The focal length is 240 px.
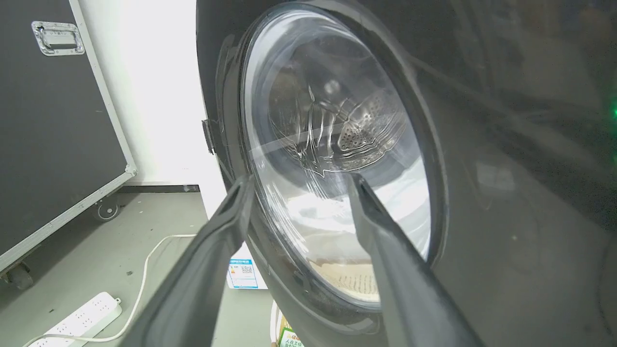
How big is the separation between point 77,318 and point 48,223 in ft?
1.18

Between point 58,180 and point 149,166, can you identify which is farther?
point 149,166

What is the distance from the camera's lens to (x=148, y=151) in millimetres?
1096

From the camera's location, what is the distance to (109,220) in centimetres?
102.8

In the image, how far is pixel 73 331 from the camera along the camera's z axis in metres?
0.56

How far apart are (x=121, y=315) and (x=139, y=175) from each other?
0.73 metres

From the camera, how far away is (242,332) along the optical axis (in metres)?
0.56

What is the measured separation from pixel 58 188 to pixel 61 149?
0.443 ft

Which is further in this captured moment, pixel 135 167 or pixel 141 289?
pixel 135 167

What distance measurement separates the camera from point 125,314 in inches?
24.58

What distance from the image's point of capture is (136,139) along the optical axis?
42.14 inches

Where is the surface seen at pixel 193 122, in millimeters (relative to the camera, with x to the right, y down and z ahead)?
(-201, -83, 421)

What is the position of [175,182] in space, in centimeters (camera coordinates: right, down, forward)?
(-65.3, 7.1, 117.4)

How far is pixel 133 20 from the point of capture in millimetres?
840

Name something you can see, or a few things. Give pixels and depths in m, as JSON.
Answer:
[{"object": "black wheeled case", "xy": [48, 120], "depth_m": 0.727}]

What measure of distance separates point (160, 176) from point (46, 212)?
0.46m

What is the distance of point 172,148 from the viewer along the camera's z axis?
1081 millimetres

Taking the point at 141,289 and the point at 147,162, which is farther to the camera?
the point at 147,162
